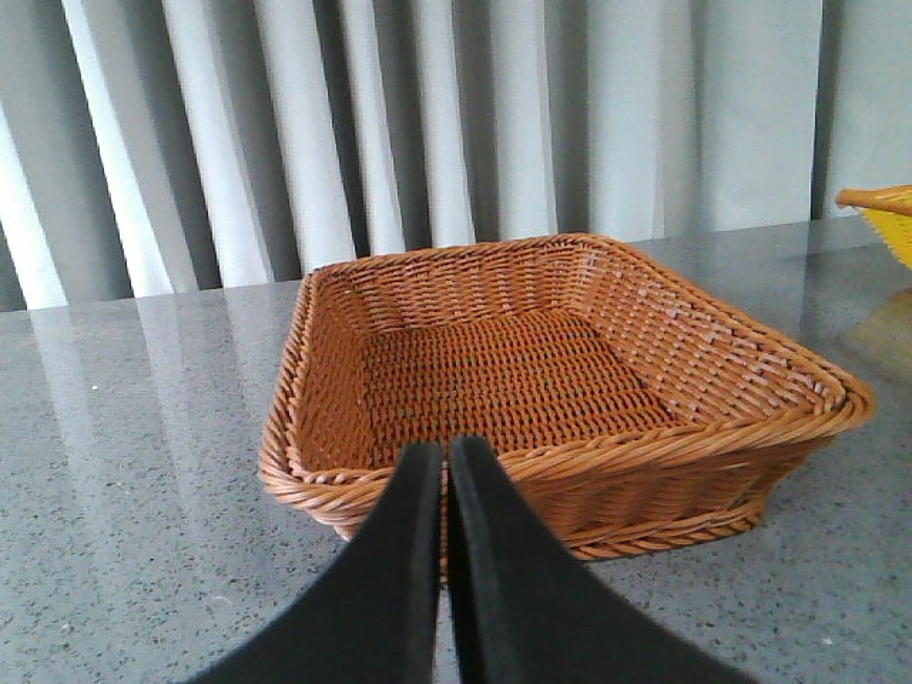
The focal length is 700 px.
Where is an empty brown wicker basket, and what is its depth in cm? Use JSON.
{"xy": [713, 435], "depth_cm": 25.2}
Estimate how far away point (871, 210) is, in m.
0.577
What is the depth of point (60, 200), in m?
0.712
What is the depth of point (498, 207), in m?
0.768
